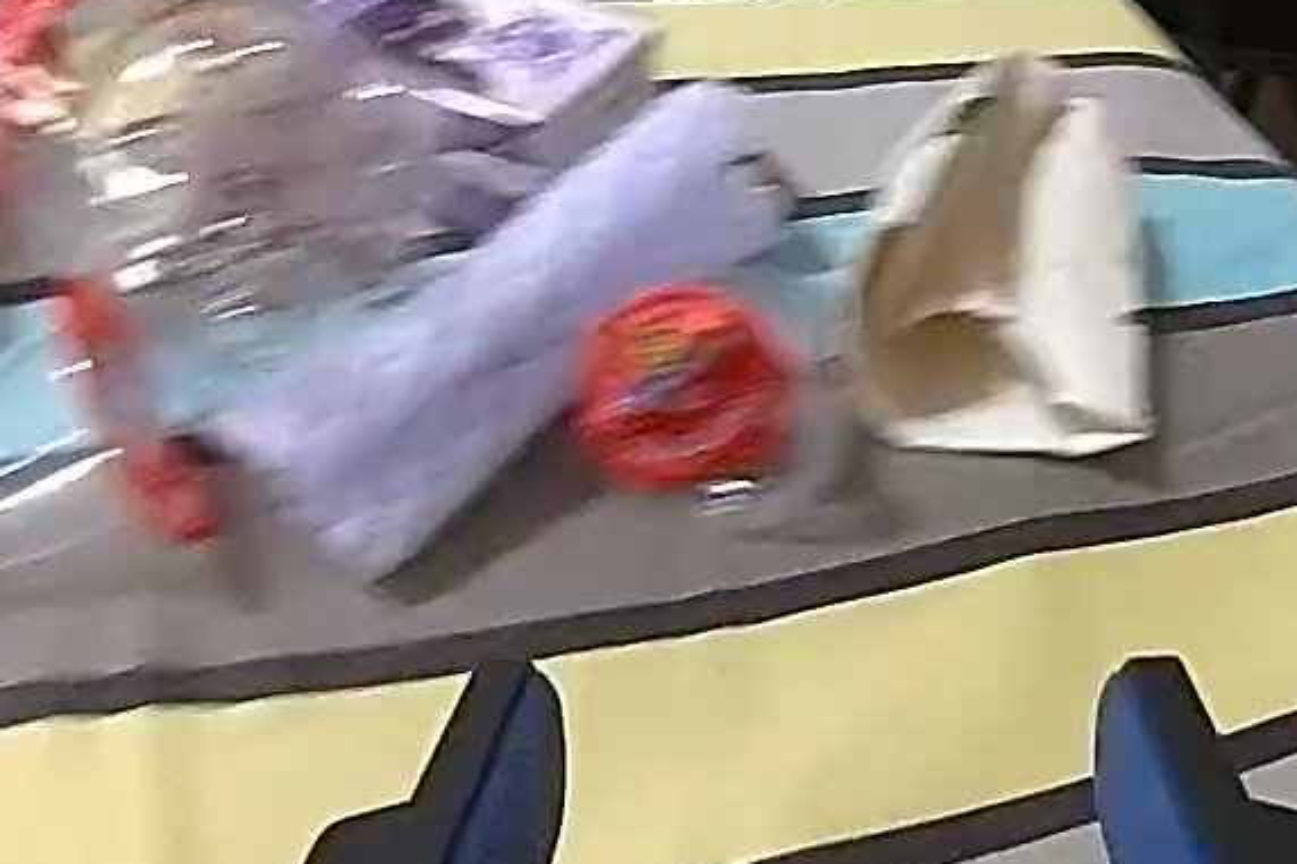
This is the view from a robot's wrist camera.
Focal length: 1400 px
Query: Can you tell me whether the round red lid or the cream paper bag near (1001,259) is smaller in real life?
a) the round red lid b) the cream paper bag
Result: a)
Query: Which horizontal direction does the round red lid take toward the cream paper bag near (1001,259) in this image, right or left?
a) left b) right
Result: b)
Query: How should the lavender rolled packet near (513,327) be displaced, using the camera's left/right, up/down and forward/back directions, so that it sits where the round red lid near (683,388) is?
a) left 0.027 m, down 0.010 m and forward 0.012 m b) right 0.027 m, down 0.010 m and forward 0.012 m
Result: b)
